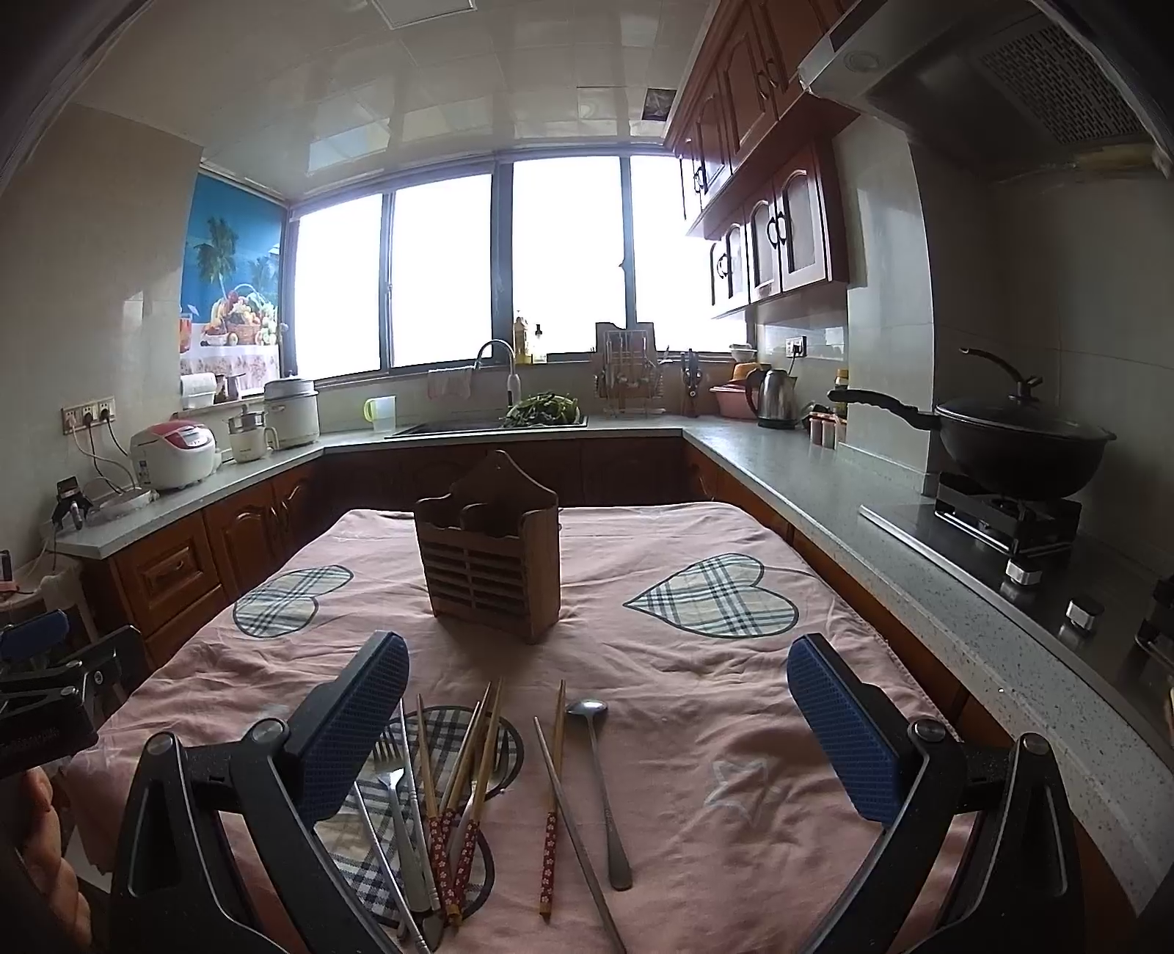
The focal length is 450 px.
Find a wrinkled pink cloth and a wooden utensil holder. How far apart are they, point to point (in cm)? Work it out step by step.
Wrinkled pink cloth: at (743, 833), depth ≈ 21.8 cm
Wooden utensil holder: at (486, 538), depth ≈ 43.9 cm
Difference across the image ≈ 26.6 cm
Depth difference = 43.9 − 21.8 = 22.1 cm
Straight-line distance = √(difference across the image² + depth difference²) = √(26.6² + 22.1²) = 34.6 cm
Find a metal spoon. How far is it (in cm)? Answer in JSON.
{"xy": [588, 707], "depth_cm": 34.9}
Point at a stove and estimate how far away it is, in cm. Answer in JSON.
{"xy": [968, 541], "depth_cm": 47.3}
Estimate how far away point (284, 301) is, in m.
2.027
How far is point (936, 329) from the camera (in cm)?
63.1
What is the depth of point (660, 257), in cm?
213.0
